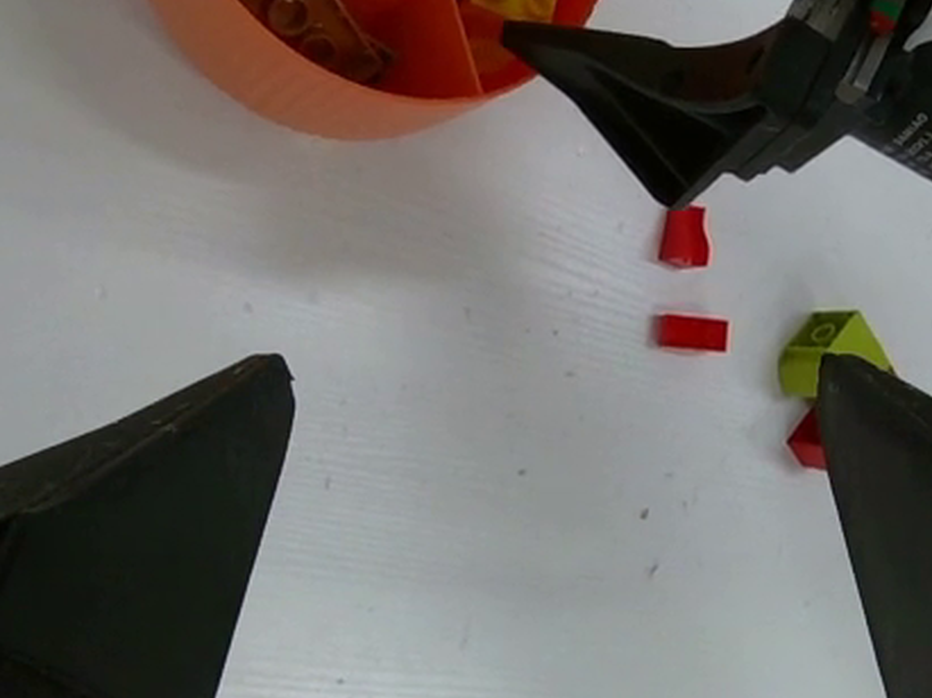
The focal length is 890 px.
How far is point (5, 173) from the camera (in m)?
0.286
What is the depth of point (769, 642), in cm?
45.6
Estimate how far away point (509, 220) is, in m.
0.387
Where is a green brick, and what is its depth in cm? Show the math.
Location: (840, 332)
Edge pixels: (779, 369), (873, 335)
Apparent size = sqrt((873 - 779)^2 + (369 - 335)^2) = 100 px
Real size: about 5.2 cm
Depth = focal length * real size / apparent size = 890 * 5.2 / 100 = 46.3 cm
